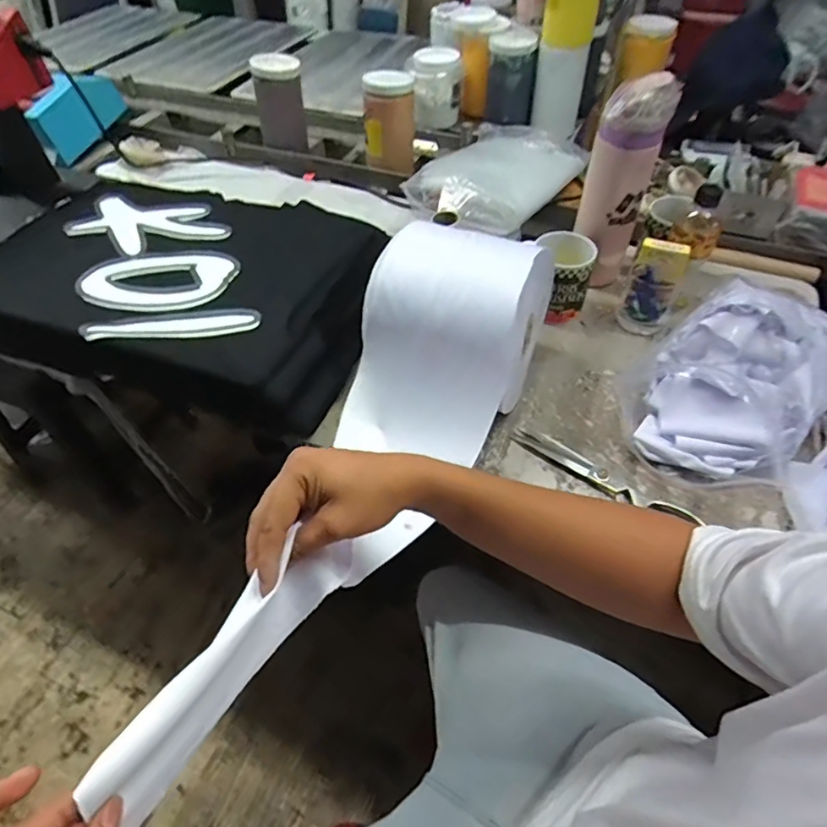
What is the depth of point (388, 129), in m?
0.997
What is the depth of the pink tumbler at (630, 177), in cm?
73.4
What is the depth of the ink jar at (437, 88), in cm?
116.7
